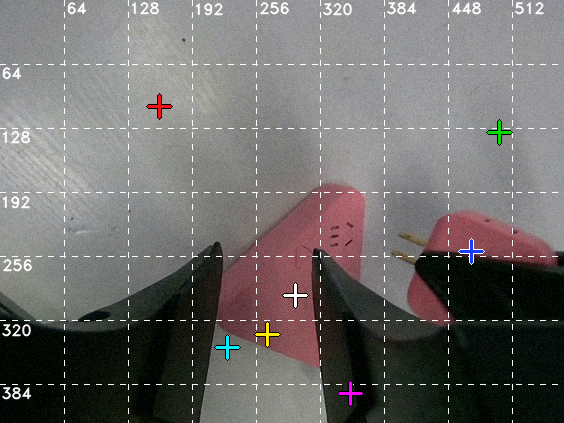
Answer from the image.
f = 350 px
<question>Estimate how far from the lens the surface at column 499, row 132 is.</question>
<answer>328 mm</answer>
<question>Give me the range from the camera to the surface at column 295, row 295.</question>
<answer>235 mm</answer>
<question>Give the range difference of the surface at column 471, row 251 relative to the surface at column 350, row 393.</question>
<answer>99 mm</answer>
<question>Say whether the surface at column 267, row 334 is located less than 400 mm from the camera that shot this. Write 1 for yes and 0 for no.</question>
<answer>1</answer>
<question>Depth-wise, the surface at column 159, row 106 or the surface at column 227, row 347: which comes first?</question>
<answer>The surface at column 159, row 106</answer>
